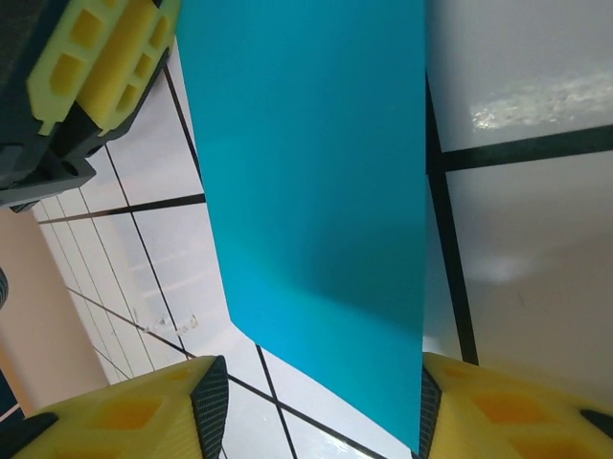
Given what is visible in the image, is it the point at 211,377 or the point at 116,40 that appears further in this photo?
the point at 116,40

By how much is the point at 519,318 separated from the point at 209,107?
10.8 cm

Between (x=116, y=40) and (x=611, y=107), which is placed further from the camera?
(x=116, y=40)

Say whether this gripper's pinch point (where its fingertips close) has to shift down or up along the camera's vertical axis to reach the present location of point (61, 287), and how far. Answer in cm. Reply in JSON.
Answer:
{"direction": "down", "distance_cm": 4.7}

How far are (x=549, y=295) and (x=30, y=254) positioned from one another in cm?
64.8

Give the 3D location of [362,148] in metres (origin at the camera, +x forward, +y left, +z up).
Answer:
(0.082, -0.012, 0.019)

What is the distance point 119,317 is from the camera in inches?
14.39

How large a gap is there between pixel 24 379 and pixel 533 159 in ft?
2.315

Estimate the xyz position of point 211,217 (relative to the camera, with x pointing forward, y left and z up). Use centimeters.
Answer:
(15.0, 3.8, 0.6)

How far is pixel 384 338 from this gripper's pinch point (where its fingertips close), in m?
0.019

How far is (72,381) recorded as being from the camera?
591mm

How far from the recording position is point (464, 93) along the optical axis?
0.071 meters

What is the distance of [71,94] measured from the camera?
9.0 cm

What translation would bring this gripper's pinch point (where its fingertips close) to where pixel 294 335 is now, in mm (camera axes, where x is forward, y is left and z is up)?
(35, 6, 0)

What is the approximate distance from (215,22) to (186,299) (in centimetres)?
15.1

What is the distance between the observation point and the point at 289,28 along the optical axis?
0.088m

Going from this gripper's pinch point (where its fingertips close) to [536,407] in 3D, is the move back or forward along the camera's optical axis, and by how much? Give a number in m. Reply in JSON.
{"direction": "back", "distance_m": 0.029}

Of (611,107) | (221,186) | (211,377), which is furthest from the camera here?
(221,186)

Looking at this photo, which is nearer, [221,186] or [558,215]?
[558,215]

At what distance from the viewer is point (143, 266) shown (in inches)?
9.81

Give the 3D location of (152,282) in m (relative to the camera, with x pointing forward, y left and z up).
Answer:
(0.248, 0.101, -0.032)

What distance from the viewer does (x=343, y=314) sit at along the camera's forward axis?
103mm

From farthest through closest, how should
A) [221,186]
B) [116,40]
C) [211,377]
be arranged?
[221,186] → [116,40] → [211,377]

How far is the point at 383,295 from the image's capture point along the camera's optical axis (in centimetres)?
9.0

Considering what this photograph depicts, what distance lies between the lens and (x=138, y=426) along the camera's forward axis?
6.6cm

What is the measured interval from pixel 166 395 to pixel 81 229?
32.8 cm

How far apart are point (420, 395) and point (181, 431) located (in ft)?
0.157
